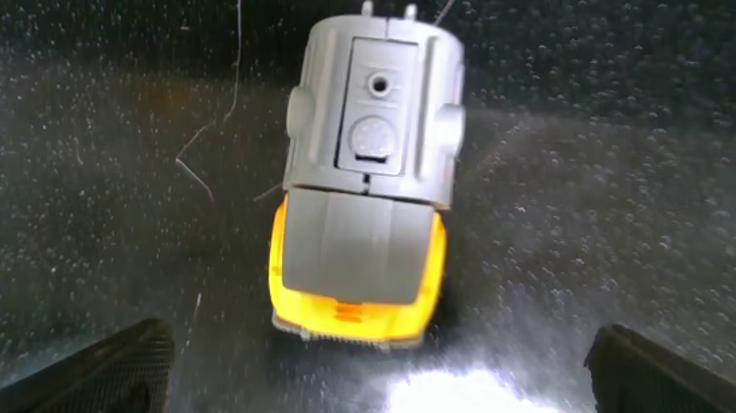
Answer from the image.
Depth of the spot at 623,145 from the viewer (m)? 0.187 m
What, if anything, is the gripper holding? The gripper isn't holding anything.
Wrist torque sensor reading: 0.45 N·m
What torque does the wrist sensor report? The wrist sensor reports a torque of 0.45 N·m.
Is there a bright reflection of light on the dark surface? Yes, a bright reflection is visible on the dark surface.
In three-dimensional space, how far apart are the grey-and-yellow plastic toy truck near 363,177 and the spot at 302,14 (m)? 0.115 m
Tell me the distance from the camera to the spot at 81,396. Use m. 0.068 m
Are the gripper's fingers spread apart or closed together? The gripper's fingers are spread apart.
